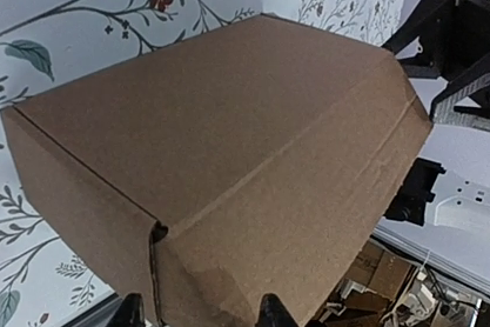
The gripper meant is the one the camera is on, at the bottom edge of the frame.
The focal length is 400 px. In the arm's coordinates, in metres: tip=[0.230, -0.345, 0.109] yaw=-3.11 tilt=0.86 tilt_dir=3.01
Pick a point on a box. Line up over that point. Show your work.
Box: at (219, 171)
Where the gripper would land: (180, 297)
Offset right in the image ~ 0.031 m
Offset up in the image ~ 0.018 m
Image right, in the arm's axes = (cos(yaw), sin(yaw)) = (cos(-3.11), sin(-3.11)) = (-1.000, -0.032)
Image up, in the arm's axes = (-sin(yaw), cos(yaw)) = (0.032, -1.000)
Move = offset right * image right + offset up * image up = 0.031 * (-1.000, -0.032) + 0.018 * (0.032, -1.000) = (-0.030, -0.019) m
Goal = tip + move = (0.230, -0.345) + (-0.030, -0.019) = (0.200, -0.364) m
Distance to move = sqrt((-0.030)**2 + (-0.019)**2) = 0.036 m
Lined up before the move (within 0.02 m)? 0.036 >= 0.02, so no
